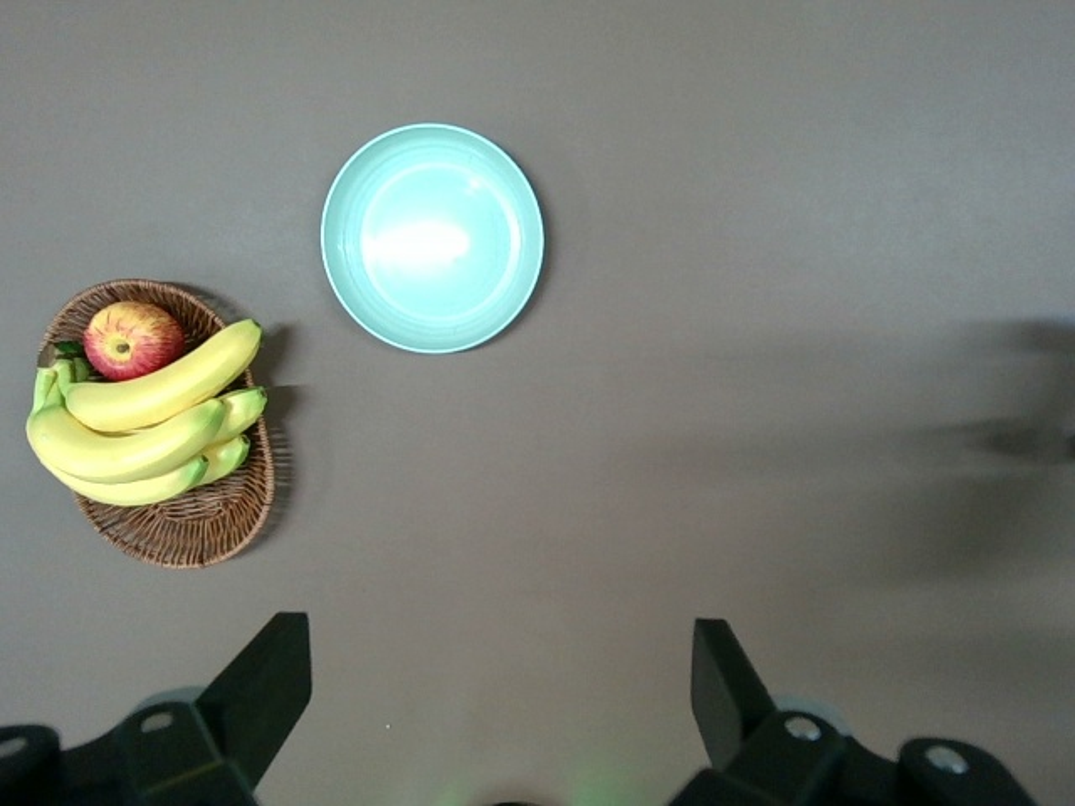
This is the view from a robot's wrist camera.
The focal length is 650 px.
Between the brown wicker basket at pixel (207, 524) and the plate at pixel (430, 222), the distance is 14.7 inches.
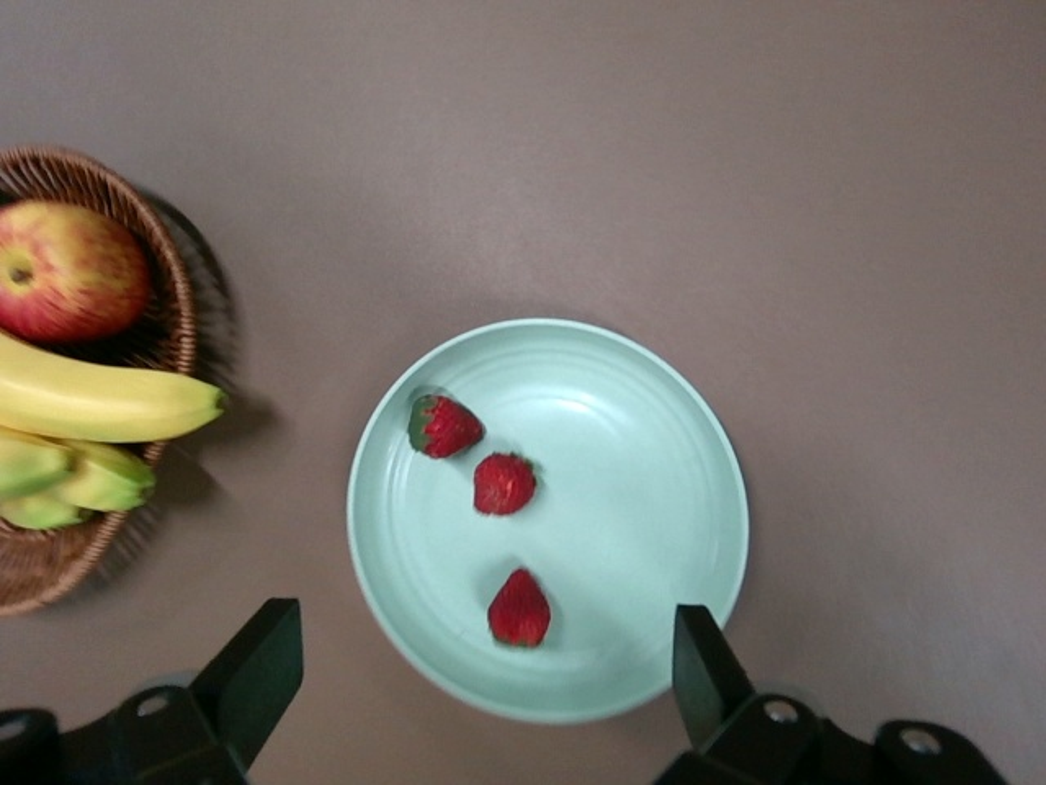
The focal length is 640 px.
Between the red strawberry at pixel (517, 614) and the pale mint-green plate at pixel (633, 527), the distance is 2.8 inches.
